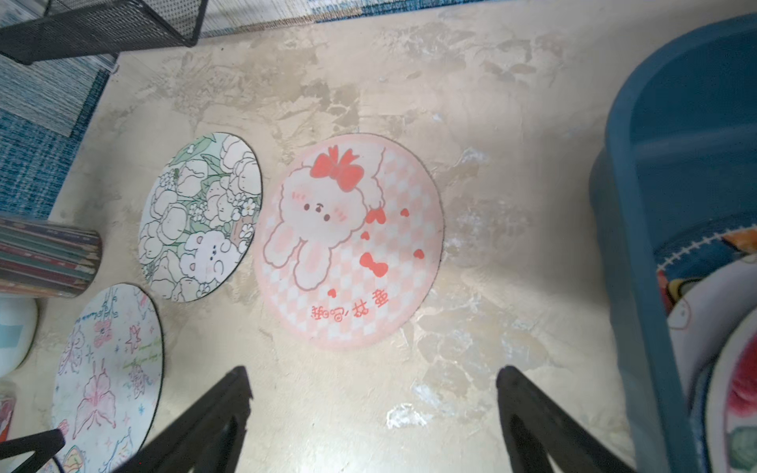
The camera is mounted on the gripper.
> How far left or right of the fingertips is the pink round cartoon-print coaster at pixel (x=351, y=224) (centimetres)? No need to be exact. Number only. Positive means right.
-2
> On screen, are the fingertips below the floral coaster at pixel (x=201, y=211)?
Yes
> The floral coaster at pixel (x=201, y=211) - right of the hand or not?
No
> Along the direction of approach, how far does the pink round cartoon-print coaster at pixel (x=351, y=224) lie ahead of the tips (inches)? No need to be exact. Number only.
6
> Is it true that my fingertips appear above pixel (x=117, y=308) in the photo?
No
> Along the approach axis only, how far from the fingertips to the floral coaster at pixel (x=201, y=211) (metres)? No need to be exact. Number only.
0.21
